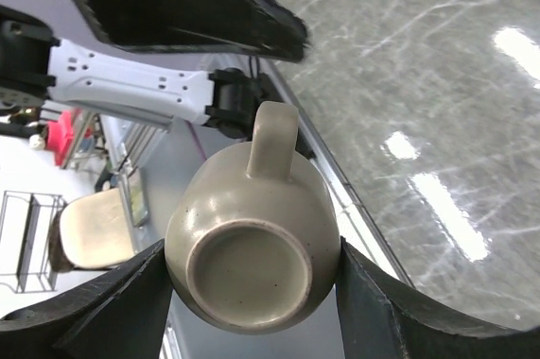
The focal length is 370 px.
[request] Jaw opening for the mug?
[reply] 6.0cm
[request] Give me the range from the camera to the mug.
[reply] 11.5cm
